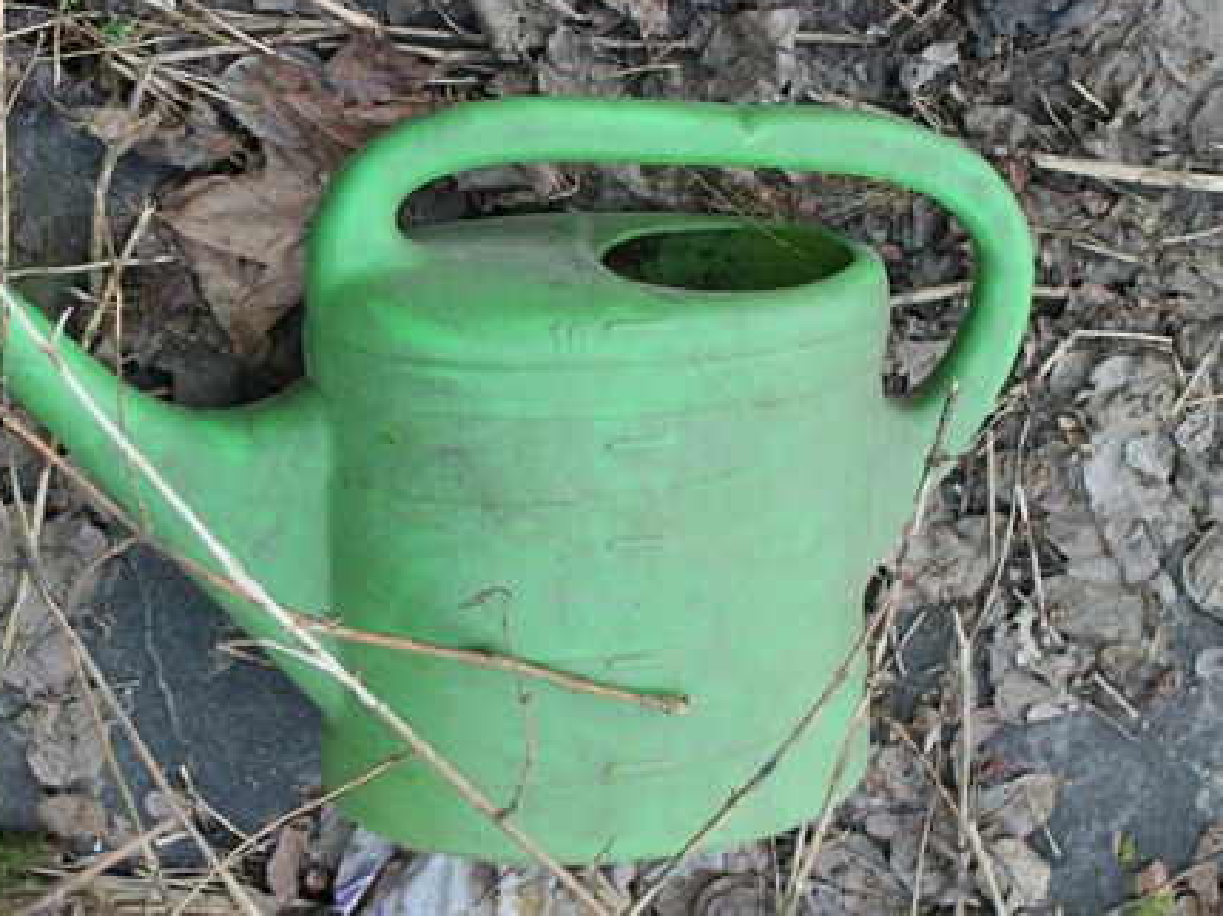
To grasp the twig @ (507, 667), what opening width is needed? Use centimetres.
0.7 centimetres.
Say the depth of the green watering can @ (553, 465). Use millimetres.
1330 millimetres.
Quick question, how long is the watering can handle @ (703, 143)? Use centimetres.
32.9 centimetres.
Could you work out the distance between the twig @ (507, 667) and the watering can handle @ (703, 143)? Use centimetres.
26.9 centimetres.
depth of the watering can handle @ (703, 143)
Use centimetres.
134.4 centimetres.
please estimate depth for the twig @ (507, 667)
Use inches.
53.3 inches.
